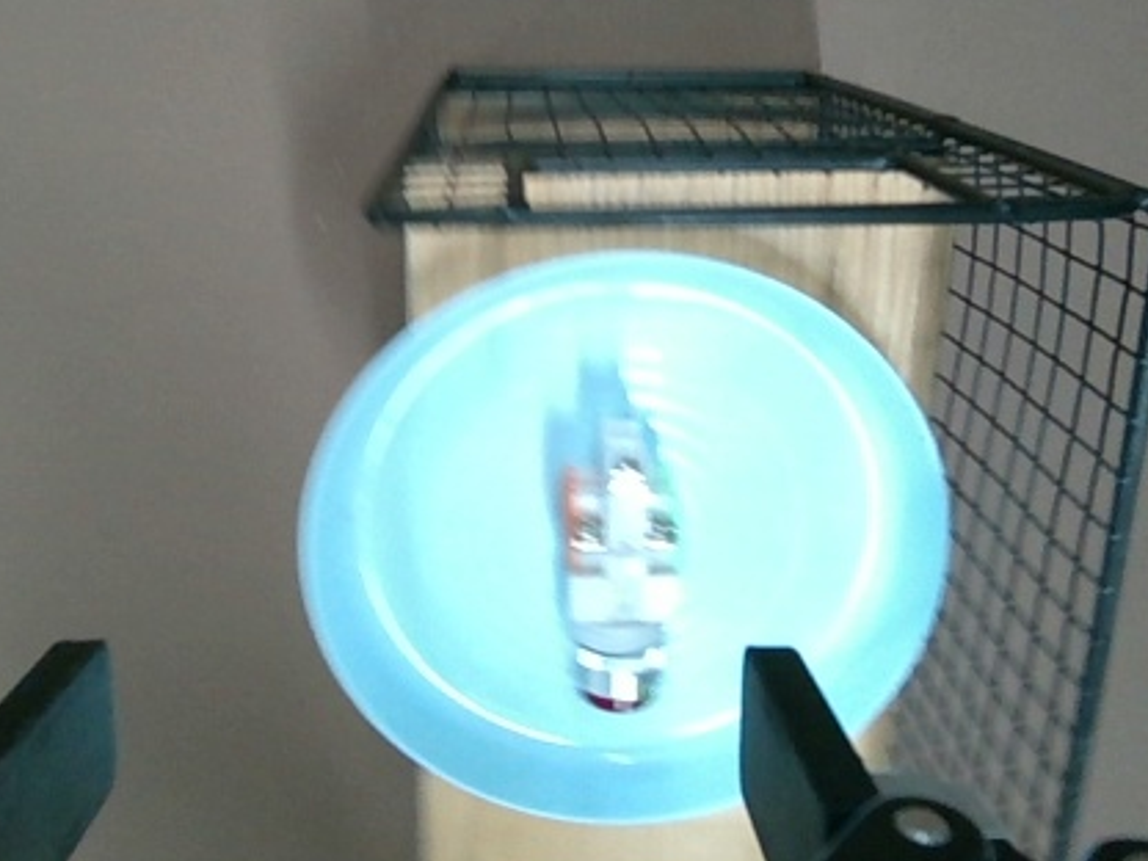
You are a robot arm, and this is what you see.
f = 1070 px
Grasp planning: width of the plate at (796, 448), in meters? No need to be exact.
0.18
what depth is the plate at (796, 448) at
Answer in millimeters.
313
